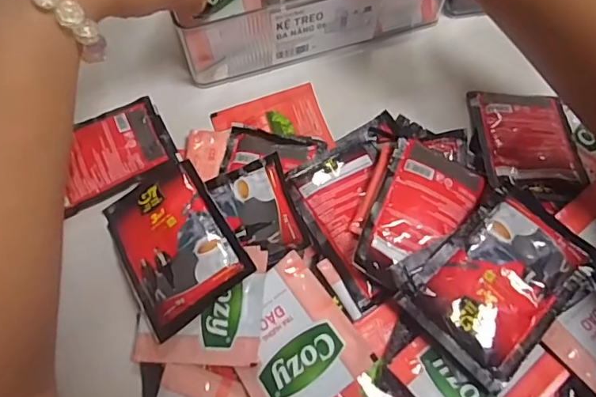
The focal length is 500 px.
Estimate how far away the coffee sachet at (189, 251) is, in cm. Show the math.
Edge pixels: (134, 188), (209, 306)
Real size ≈ 8.5 cm
Size in pixels = sqrt((209 - 134)^2 + (306 - 188)^2) = 140 px
Distance from the camera = focal length * real size / size in pixels = 500 * 8.5 / 140 = 30.4 cm
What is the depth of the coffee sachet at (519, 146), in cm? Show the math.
Edge pixels: (467, 94), (585, 186)
Real size ≈ 10.1 cm
Size in pixels = sqrt((585 - 467)^2 + (186 - 94)^2) = 150 px
Distance from the camera = focal length * real size / size in pixels = 500 * 10.1 / 150 = 33.7 cm
